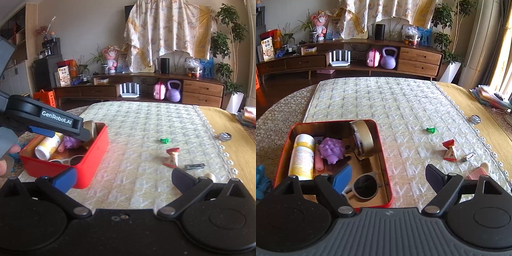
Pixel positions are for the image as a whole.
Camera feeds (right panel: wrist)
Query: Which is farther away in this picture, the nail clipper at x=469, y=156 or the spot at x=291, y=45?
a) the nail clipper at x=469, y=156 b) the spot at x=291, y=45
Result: b
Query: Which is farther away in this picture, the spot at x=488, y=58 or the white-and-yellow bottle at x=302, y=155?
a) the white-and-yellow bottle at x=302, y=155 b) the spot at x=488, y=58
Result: b
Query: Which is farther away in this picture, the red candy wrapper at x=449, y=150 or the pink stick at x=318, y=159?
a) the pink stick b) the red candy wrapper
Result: b
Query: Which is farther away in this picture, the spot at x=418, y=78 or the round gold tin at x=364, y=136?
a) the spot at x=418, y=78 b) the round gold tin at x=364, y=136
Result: a
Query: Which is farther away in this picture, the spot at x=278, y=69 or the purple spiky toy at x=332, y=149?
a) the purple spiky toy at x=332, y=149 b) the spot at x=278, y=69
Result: b
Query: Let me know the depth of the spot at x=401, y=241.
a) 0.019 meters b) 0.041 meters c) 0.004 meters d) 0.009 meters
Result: b
